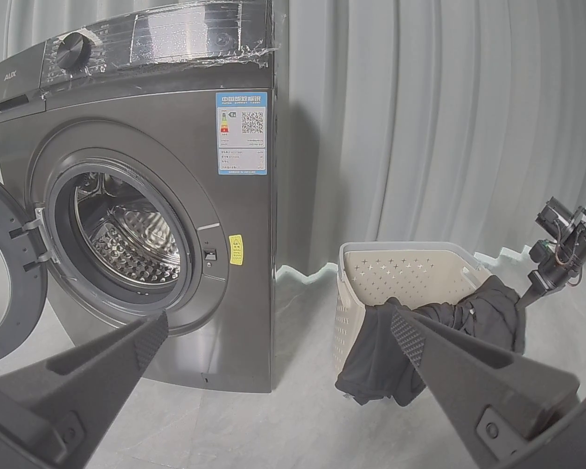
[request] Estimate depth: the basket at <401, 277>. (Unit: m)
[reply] Estimated at 0.719 meters.
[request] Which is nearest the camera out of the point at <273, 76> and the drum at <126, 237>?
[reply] The point at <273, 76> is closest.
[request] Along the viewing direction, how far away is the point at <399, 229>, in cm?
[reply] Roughly 102.1 centimeters from the viewpoint.
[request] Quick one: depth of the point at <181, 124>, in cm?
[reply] The point at <181, 124> sits about 27.9 centimeters away.
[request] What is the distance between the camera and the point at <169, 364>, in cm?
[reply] Close to 53.8 centimeters.
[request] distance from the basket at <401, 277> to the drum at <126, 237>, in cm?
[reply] Somewhere around 84.0 centimeters.
